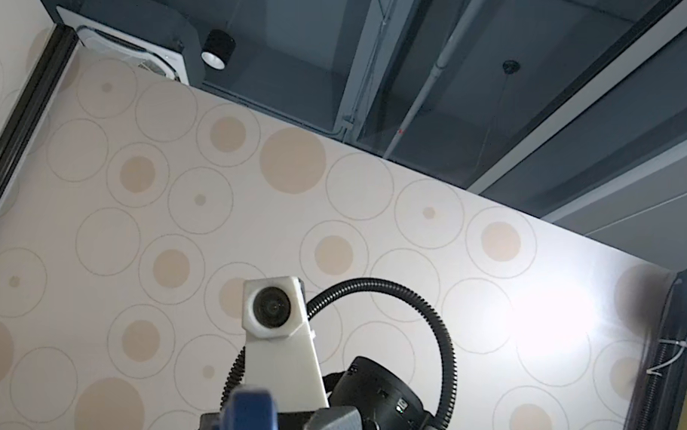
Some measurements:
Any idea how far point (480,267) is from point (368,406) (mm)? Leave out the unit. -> 504
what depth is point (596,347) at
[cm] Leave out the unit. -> 81
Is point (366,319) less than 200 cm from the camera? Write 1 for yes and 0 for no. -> 1
